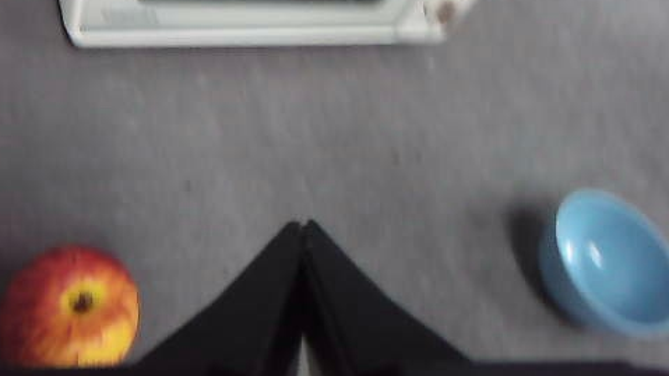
Q: Does the left half of the photo contain more or less of the apple than the right half?
A: more
Q: Relative to the apple, is steering to the right a move toward or away from it?
A: away from
